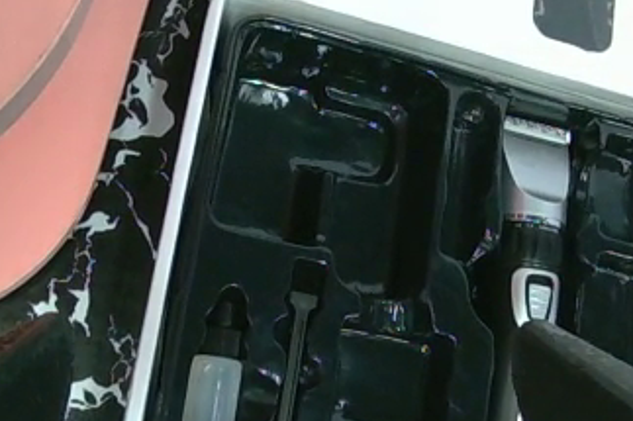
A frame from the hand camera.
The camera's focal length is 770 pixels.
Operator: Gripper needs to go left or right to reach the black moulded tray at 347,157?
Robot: right
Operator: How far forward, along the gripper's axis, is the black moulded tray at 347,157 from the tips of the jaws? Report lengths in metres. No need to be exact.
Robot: 0.20 metres
